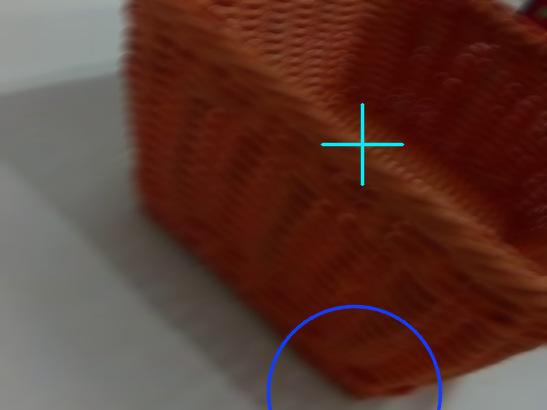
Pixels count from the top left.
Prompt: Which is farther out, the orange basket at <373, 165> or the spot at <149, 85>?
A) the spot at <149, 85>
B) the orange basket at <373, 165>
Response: A) the spot at <149, 85>

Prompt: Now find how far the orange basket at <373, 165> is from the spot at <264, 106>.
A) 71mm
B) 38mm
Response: B) 38mm

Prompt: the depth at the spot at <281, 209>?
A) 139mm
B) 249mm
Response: B) 249mm

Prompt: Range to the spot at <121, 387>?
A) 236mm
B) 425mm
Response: A) 236mm

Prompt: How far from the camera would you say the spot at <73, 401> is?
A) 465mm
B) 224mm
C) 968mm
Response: B) 224mm

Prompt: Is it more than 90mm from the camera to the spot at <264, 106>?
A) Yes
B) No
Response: A) Yes

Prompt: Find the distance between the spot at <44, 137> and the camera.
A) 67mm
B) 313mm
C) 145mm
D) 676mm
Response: B) 313mm

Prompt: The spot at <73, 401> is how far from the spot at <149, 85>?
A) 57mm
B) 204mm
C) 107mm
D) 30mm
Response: C) 107mm

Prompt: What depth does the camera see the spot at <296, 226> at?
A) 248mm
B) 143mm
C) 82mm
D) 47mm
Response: A) 248mm

